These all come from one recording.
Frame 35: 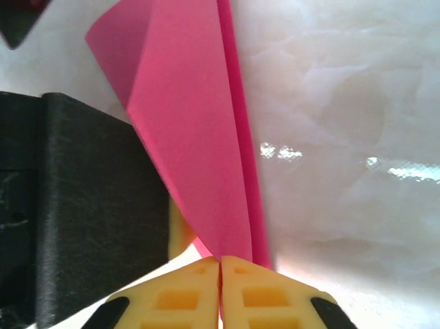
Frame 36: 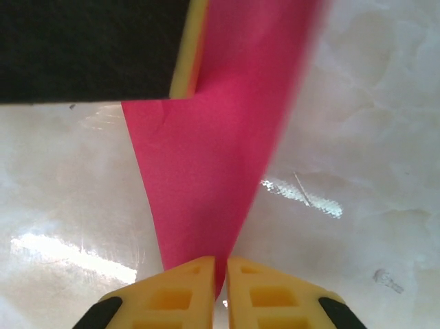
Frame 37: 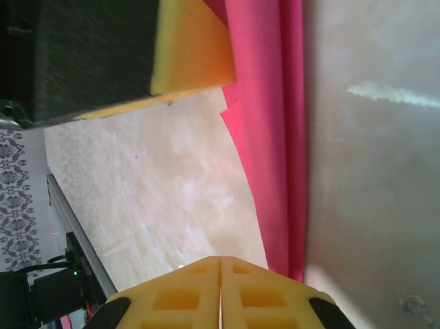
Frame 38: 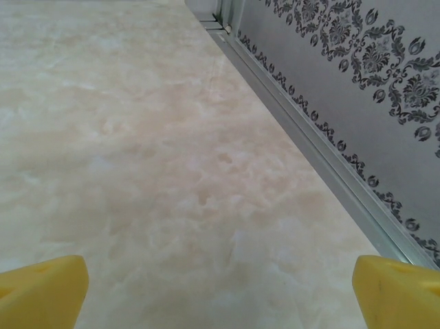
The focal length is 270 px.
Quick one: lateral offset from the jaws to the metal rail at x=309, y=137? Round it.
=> 11 centimetres right
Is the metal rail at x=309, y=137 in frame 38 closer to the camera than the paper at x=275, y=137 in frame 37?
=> no
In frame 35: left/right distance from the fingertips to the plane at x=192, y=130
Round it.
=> 1 centimetre left
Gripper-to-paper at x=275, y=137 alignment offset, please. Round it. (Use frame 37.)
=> 2 centimetres right and 4 centimetres up
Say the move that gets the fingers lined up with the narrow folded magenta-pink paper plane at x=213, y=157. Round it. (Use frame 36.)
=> 0 centimetres left and 3 centimetres up
